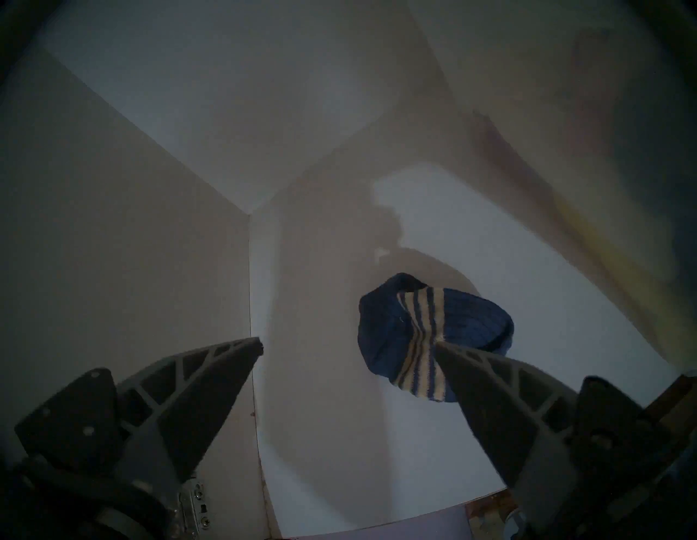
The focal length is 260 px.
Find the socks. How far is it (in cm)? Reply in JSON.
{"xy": [433, 320], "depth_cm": 18.6}
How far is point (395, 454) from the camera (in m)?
0.211
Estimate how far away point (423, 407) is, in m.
0.217
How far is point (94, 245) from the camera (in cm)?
23.5
